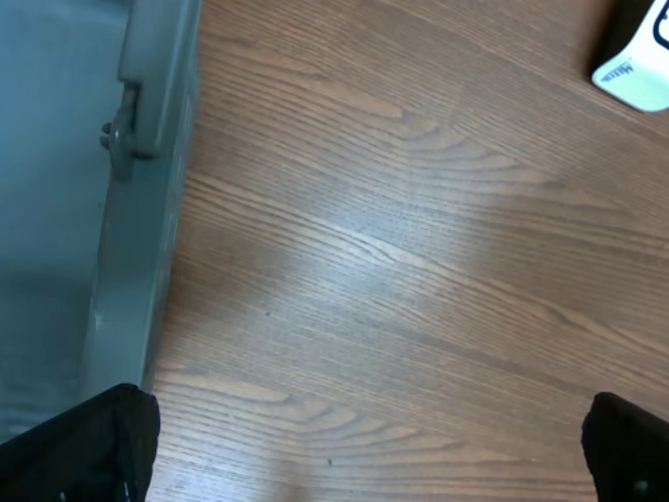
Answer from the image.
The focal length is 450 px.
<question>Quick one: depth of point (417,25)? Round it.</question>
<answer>0.42 metres</answer>
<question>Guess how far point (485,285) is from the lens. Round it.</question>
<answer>0.44 metres</answer>
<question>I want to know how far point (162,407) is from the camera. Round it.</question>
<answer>0.40 metres</answer>
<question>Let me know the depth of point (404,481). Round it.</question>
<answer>0.44 metres</answer>
